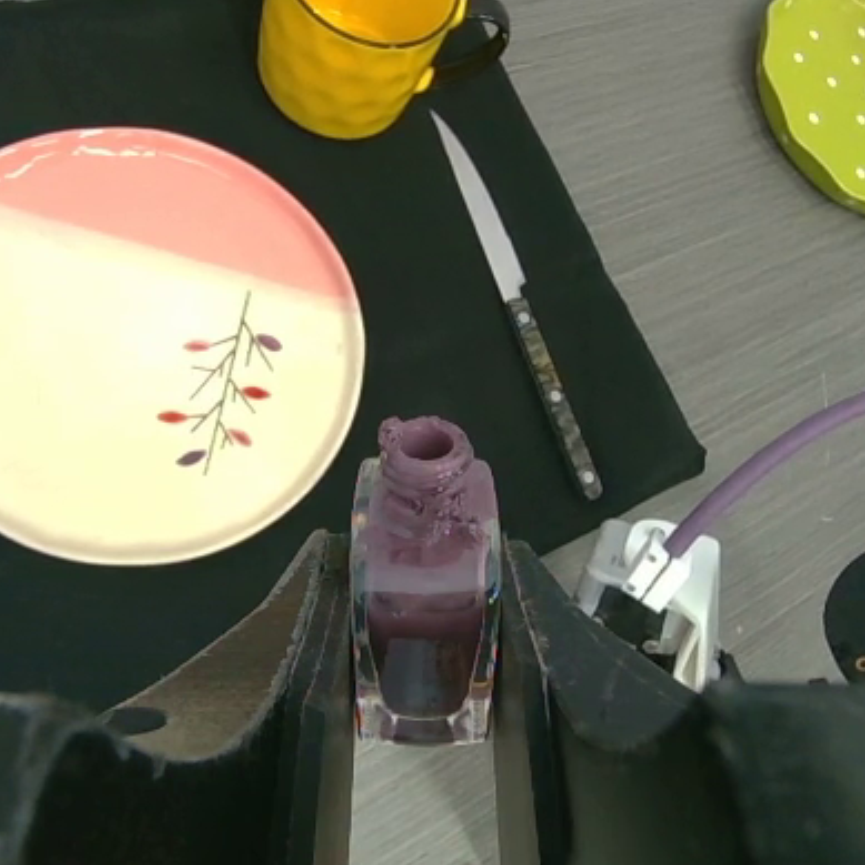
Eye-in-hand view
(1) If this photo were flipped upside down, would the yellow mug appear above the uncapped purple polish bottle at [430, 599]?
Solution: No.
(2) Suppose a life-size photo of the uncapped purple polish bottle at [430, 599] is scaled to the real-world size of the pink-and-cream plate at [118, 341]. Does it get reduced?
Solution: No.
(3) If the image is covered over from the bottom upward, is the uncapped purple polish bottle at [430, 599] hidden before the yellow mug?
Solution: Yes.
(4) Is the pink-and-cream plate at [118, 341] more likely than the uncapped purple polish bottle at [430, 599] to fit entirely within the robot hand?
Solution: No.
